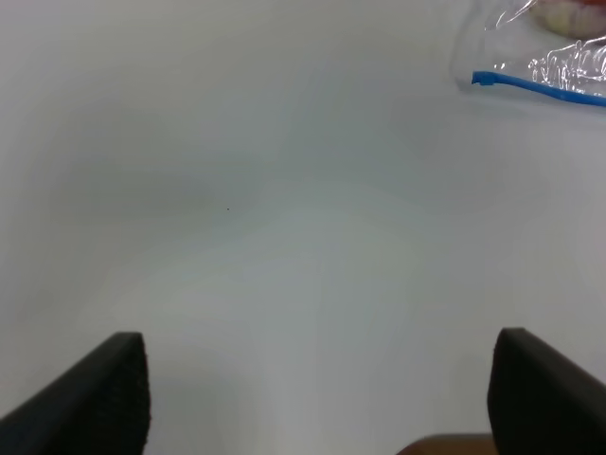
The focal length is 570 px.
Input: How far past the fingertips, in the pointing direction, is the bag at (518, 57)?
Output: ~40.7 cm
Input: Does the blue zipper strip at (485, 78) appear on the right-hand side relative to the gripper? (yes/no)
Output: Yes
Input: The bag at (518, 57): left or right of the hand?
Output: Right
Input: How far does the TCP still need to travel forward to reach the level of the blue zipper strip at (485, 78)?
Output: ~39.2 cm
